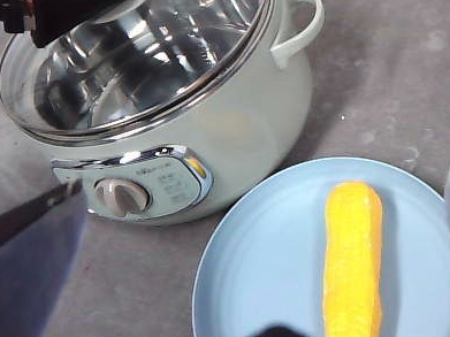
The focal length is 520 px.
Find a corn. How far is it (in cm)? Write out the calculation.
Location: (350, 273)
Edge pixels: (324, 275), (380, 275)
Span in the image = 380 - 324 = 56 px
Real span ~ 3.7 cm
Depth = focal length * real span / span in the image = 520 * 3.7 / 56 = 34.4 cm
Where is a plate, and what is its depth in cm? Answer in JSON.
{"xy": [250, 277], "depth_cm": 39.7}
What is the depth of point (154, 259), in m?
0.439
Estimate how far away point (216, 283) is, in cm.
39.3
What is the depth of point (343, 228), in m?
0.364
